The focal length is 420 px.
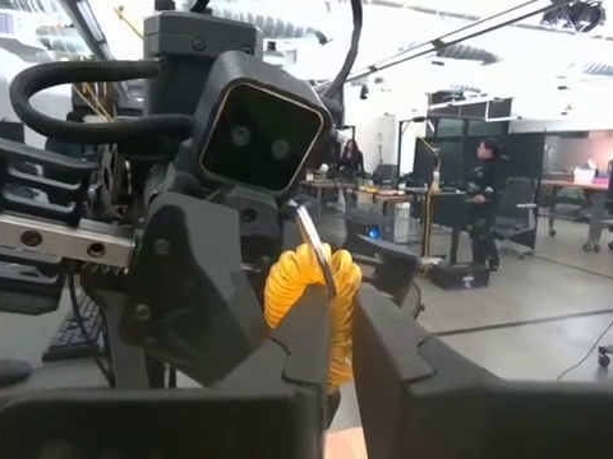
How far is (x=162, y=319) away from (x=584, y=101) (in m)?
6.718

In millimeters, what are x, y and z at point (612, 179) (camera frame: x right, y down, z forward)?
(1945, -321, 2651)

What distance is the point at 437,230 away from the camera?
5273mm

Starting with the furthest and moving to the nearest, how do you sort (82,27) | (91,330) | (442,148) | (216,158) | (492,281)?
1. (442,148)
2. (492,281)
3. (82,27)
4. (91,330)
5. (216,158)

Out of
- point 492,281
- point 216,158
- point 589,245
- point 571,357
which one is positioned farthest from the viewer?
point 589,245

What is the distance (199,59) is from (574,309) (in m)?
4.491

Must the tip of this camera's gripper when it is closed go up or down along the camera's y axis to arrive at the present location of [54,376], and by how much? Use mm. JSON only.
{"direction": "down", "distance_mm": 267}

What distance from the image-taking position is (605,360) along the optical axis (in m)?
2.813

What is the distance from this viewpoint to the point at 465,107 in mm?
5632

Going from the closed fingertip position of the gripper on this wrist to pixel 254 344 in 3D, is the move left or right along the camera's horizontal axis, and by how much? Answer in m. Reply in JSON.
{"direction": "left", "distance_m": 0.023}

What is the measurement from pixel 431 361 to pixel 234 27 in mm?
206

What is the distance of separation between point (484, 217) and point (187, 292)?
215.68 inches

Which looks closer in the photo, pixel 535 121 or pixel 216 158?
pixel 216 158

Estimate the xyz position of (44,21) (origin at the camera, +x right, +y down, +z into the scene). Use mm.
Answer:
(-2809, -2234, 4334)

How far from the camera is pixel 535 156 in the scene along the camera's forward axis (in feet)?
18.006

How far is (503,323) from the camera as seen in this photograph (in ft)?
11.524

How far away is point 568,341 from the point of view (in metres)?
3.173

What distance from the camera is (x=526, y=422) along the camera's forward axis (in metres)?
0.037

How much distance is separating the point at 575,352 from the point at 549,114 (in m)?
3.759

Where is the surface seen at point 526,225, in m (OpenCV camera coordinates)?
(3.014, -0.061, 5.705)

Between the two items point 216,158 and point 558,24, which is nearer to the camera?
point 216,158

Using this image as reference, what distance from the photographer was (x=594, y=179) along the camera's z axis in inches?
216.99

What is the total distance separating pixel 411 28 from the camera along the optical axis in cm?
472.5

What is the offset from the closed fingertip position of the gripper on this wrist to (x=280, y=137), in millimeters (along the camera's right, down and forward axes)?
(-20, -59, 69)

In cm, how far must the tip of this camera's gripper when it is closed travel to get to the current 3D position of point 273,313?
1.8

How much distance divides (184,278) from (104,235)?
3.8 centimetres

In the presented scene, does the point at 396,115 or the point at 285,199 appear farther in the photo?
the point at 396,115
